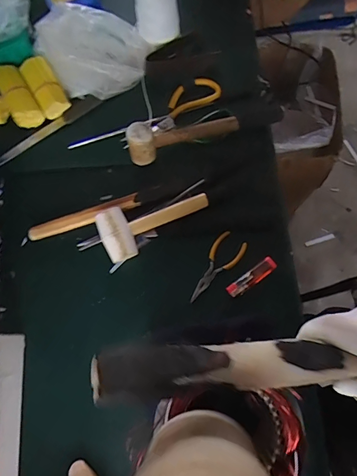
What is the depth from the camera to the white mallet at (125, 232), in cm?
58.0
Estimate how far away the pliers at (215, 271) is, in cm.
57.5
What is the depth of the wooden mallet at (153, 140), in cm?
60.6
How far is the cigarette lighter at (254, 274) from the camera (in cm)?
57.6
